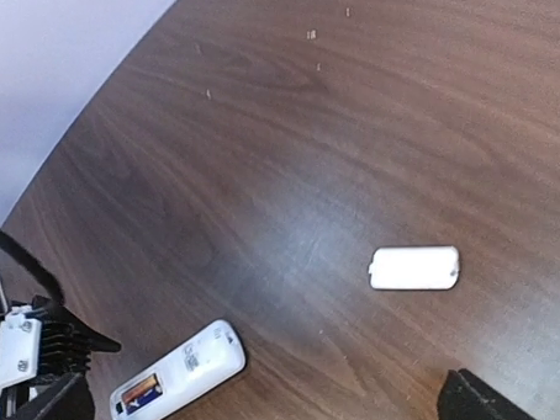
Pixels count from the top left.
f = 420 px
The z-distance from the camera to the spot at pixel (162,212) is 42.7 centimetres.
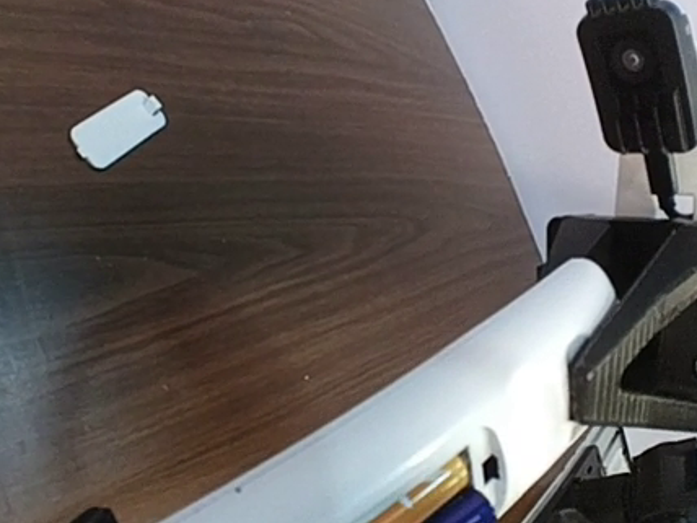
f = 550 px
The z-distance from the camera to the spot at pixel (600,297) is 13.4 centimetres.
